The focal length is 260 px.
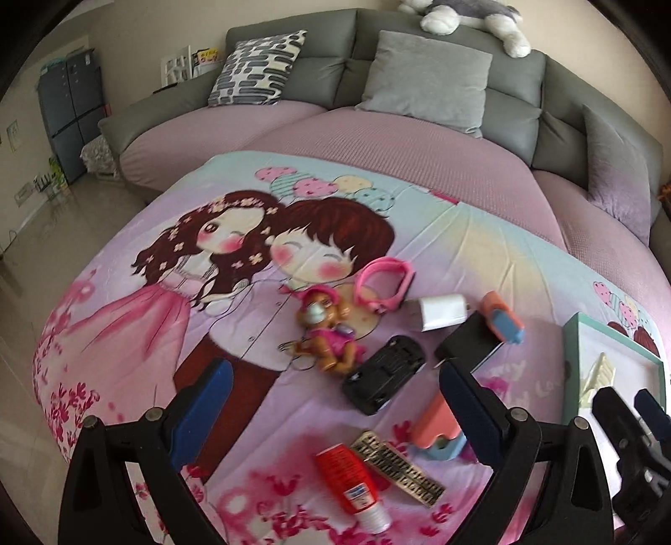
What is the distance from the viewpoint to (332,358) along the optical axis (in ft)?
0.596

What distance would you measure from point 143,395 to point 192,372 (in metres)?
0.057

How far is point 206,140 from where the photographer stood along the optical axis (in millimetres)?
585

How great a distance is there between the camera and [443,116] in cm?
58.7

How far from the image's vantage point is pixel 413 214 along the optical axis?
1.045 ft

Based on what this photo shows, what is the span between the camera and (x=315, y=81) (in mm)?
774

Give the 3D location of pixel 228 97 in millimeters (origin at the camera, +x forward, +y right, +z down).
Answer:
(770, -430, -779)

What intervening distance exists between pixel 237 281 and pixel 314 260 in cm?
8.2

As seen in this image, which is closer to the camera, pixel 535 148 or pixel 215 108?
pixel 535 148

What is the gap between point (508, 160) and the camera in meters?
0.535

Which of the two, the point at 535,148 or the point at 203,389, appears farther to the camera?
the point at 535,148

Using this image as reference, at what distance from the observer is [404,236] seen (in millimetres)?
290

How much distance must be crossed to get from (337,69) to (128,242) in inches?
38.65

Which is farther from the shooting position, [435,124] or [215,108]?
[215,108]

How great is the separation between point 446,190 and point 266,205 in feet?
0.978

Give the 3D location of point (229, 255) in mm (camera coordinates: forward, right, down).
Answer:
(268, -116, -36)

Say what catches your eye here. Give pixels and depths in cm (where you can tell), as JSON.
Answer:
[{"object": "gold comb-like strip", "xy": [399, 468], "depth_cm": 14.2}, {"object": "black toy car", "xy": [385, 373], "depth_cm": 17.6}, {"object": "red tube", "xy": [354, 482], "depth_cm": 13.3}, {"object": "pink band", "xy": [381, 285]}, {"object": "white charger", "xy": [440, 312], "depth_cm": 19.4}, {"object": "black box", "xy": [468, 346], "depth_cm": 18.8}]

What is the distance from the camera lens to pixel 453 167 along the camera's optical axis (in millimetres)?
440
